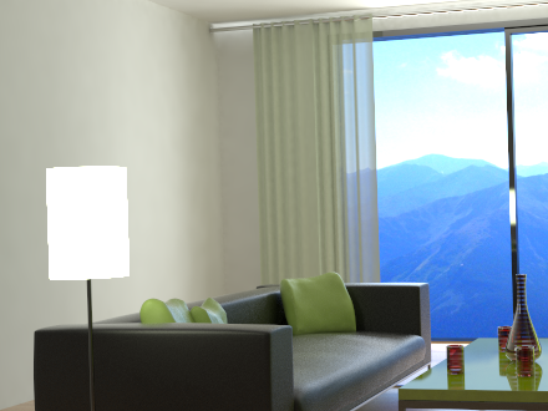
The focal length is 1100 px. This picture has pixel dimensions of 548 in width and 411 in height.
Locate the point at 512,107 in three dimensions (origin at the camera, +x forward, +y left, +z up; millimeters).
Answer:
(8409, -1839, 755)

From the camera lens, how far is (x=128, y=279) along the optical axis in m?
7.77

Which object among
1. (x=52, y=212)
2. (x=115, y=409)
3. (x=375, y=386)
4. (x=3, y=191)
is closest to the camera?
(x=52, y=212)

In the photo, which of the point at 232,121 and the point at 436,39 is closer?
the point at 232,121

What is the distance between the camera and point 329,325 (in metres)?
6.21

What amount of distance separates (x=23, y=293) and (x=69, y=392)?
7.57 ft

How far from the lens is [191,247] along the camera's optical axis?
8689mm

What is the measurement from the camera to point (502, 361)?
498 centimetres

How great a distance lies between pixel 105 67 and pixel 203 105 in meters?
1.54

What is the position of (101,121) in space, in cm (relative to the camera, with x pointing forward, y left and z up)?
(749, 114, 56)

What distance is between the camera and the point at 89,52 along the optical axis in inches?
290

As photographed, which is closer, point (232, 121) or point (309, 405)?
point (309, 405)

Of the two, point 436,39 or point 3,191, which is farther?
point 436,39

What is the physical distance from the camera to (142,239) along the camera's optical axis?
797cm

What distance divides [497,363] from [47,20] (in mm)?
3626

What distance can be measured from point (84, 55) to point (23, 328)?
6.09 feet

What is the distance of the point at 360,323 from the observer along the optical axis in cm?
639

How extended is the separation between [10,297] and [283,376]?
2739 millimetres

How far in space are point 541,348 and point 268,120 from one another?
14.6 feet

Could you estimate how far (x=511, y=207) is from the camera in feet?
27.6

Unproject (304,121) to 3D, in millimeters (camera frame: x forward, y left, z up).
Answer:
(8846, -247, 672)

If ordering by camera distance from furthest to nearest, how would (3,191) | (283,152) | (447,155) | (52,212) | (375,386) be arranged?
(447,155) → (283,152) → (3,191) → (375,386) → (52,212)

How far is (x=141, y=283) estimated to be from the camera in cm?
793
